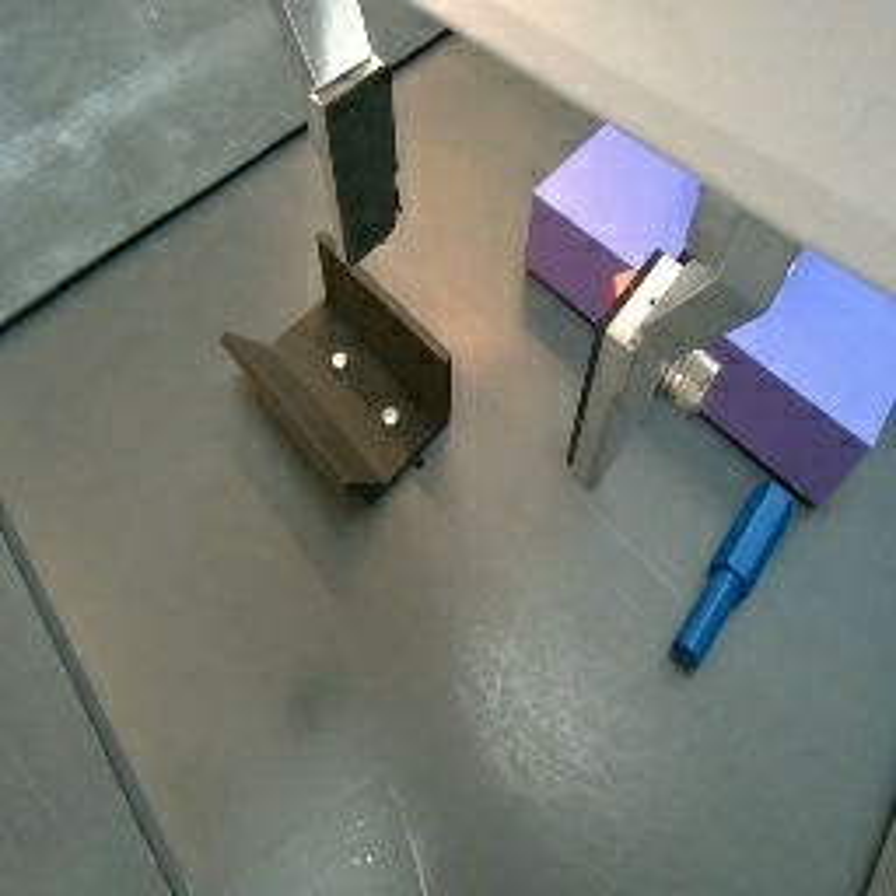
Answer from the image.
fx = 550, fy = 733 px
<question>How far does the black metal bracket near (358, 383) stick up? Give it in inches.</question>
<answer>1.9</answer>
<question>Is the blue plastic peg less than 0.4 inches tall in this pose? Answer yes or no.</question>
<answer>No</answer>
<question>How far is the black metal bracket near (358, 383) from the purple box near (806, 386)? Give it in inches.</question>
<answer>10.5</answer>
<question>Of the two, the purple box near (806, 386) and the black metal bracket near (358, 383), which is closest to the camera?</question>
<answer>purple box</answer>
